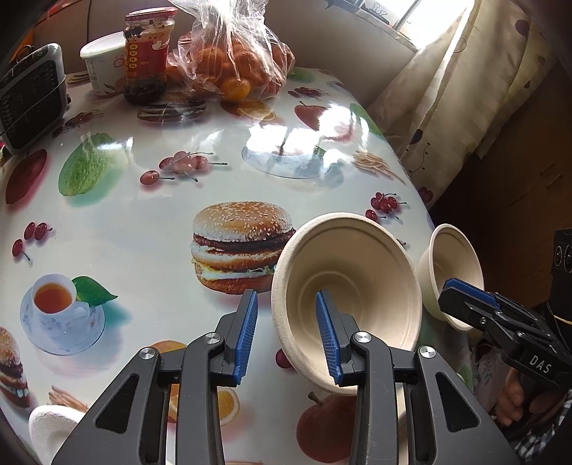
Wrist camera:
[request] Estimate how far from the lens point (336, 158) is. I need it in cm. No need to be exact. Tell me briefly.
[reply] It's roughly 27 cm from the lens.
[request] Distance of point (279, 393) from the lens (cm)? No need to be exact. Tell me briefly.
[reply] Close to 14 cm.
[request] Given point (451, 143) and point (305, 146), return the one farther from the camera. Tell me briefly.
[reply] Point (451, 143) is the more distant one.
